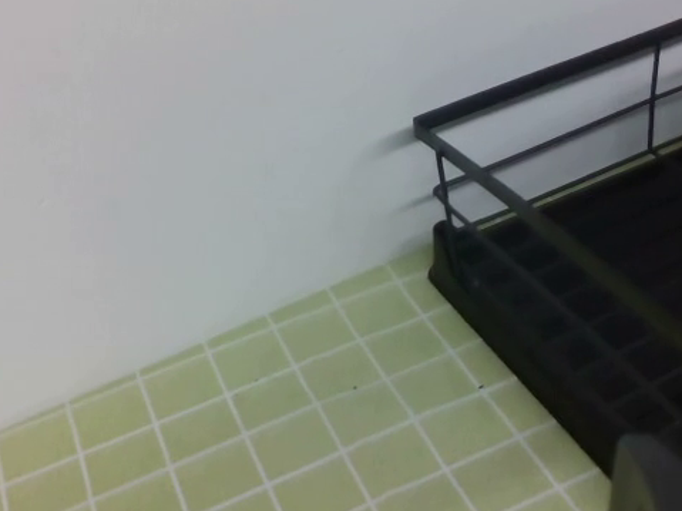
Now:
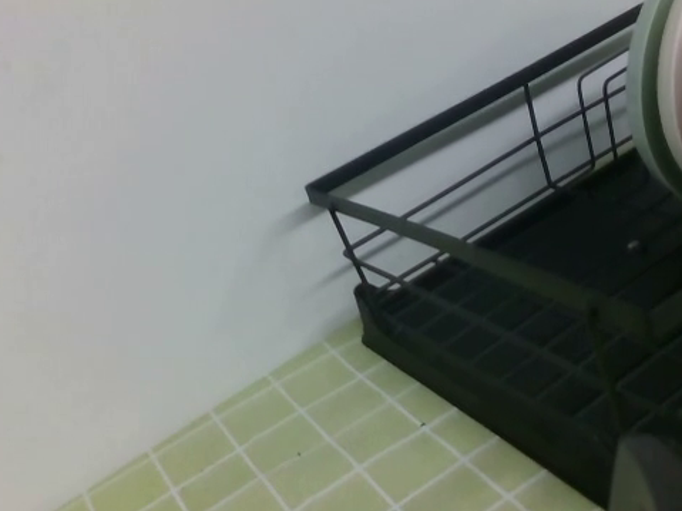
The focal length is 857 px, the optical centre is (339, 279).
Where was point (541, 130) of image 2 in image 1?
[659, 93]
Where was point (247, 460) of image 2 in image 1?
[302, 381]
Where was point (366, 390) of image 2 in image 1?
[428, 334]
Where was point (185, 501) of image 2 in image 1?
[239, 410]
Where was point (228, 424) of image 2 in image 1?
[285, 336]
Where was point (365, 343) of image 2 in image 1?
[431, 280]
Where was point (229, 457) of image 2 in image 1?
[285, 373]
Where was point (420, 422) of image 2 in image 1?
[479, 383]
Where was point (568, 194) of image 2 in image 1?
[665, 164]
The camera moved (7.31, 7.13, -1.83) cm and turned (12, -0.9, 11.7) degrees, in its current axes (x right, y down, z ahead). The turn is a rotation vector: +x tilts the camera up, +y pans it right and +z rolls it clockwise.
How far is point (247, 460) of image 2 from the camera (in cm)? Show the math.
Match in image 1: (302, 381)
Lens distortion: small
Without the rotation = (302, 381) rotated by (-12, 0.9, -11.7) degrees = (355, 574)
Parallax in y = 574 - 460 = 114 px
Pixels from centre = 574 - 279 = 295 px
Depth = (focal length · move down - pixels from centre · move ahead) / parallax = (857 · 7.13 - 295 · (-1.83)) / 114 = (6110.41 - (-539.85)) / 114 = 6650.26 / 114 = 58.3 cm
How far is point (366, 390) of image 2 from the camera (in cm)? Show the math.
Match in image 1: (428, 334)
Lens distortion: small
Without the rotation = (428, 334) rotated by (-12, 0.9, -11.7) degrees = (473, 497)
Parallax in x = 473 - 366 = 107 px
Pixels from centre = 473 - 339 = 134 px
Depth = (focal length · move right - pixels from centre · move ahead) / parallax = (857 · 7.31 - 134 · (-1.83)) / 107 = (6264.67 - (-245.22)) / 107 = 6509.89 / 107 = 60.8 cm
